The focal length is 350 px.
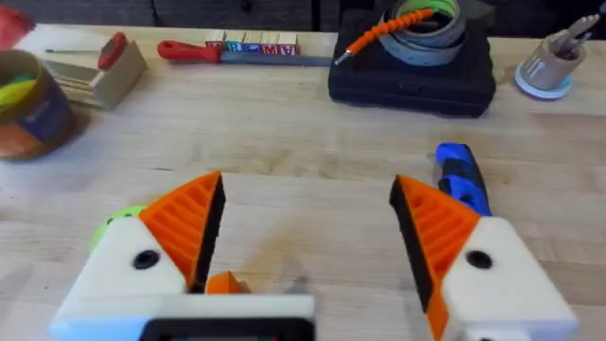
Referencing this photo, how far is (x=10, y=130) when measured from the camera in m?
0.436

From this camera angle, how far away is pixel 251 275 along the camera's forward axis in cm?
39.6

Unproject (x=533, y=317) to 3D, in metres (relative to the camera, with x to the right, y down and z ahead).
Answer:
(0.065, 0.044, 0.099)

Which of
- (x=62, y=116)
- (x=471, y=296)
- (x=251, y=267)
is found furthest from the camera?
(x=62, y=116)

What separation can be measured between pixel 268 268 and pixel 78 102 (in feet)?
1.381

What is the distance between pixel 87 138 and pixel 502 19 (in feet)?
7.349

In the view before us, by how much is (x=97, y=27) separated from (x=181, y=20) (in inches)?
65.83

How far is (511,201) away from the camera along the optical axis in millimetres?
438

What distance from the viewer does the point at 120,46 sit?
0.535 metres

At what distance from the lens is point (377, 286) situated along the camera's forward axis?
38.5 centimetres

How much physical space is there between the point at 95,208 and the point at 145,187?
0.215 ft

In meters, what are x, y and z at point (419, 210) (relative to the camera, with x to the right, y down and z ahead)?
(0.049, 0.020, 0.152)

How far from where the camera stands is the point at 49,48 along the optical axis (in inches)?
21.61

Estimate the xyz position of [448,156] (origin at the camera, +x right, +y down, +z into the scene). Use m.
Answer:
(0.180, -0.011, 0.443)

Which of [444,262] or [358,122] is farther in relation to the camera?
[358,122]

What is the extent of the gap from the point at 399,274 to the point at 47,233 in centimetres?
43.0

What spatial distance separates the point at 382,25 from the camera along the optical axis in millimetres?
480

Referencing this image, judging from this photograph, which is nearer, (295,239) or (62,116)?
(295,239)

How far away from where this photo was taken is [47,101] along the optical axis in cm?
46.1

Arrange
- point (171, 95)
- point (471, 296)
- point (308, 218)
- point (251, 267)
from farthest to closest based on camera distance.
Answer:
point (171, 95), point (308, 218), point (251, 267), point (471, 296)

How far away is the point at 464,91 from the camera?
1.553ft

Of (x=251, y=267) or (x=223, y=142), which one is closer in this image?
(x=251, y=267)

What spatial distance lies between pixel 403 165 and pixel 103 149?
428 millimetres
